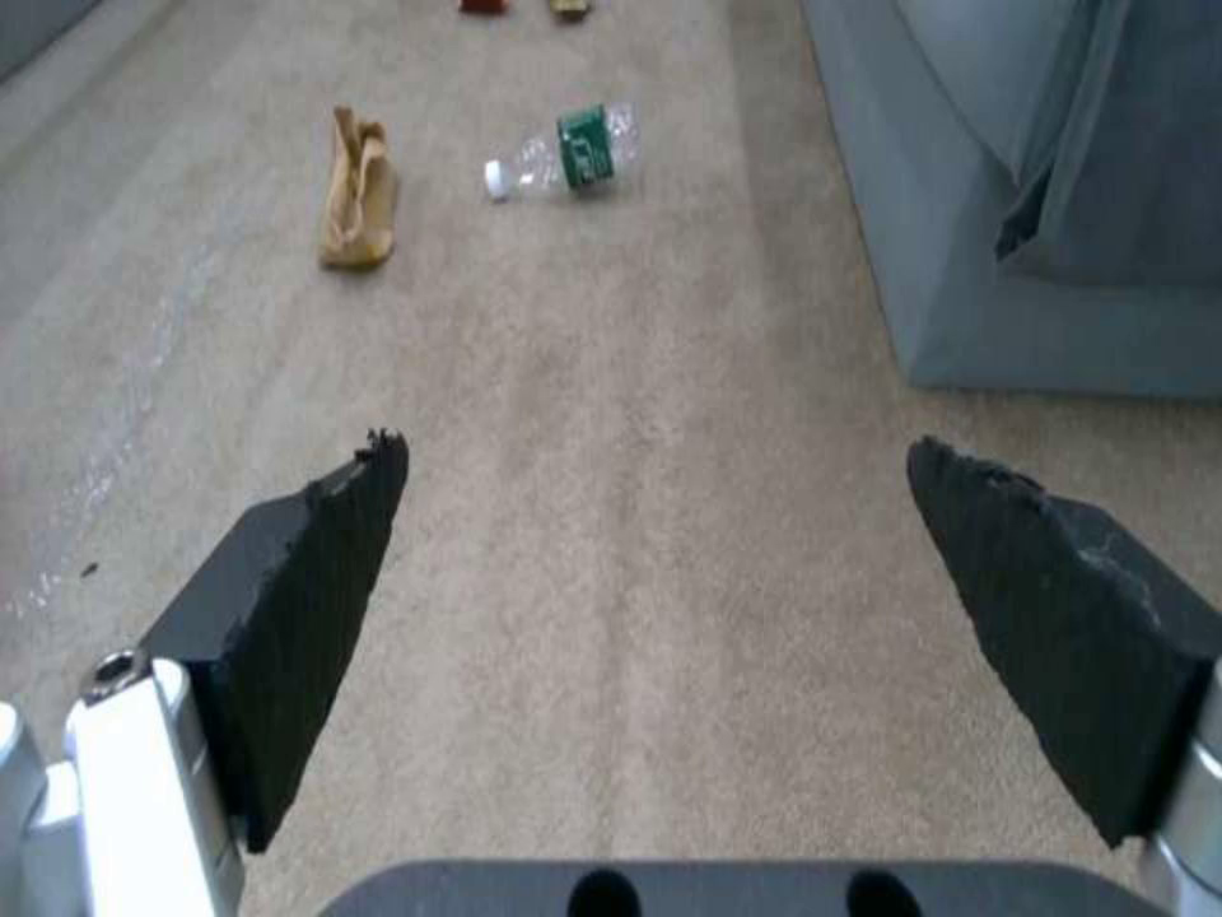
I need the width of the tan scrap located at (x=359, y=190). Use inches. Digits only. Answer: 2.9
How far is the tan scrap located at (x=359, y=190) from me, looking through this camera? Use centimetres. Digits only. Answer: 68.8
